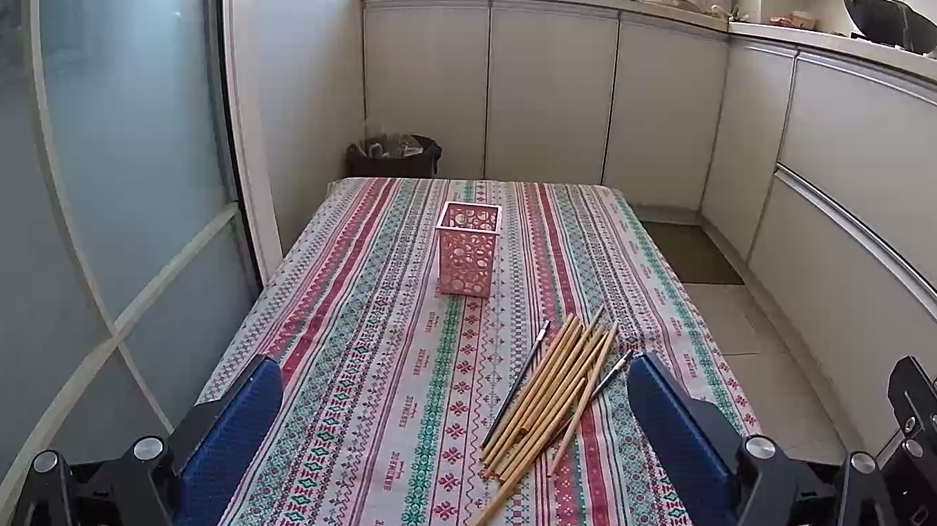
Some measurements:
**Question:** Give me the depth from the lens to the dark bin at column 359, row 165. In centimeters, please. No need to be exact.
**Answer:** Roughly 116 cm

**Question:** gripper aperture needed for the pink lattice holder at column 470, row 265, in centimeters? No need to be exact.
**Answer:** Roughly 7 cm

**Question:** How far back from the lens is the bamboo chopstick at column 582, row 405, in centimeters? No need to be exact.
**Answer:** Roughly 38 cm

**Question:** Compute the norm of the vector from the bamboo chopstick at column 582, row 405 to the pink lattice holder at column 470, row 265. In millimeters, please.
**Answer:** Roughly 225 mm

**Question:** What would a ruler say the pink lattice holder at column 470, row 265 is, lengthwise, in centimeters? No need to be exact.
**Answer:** Roughly 12 cm

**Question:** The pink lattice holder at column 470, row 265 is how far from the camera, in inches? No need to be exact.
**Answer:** Roughly 21 in

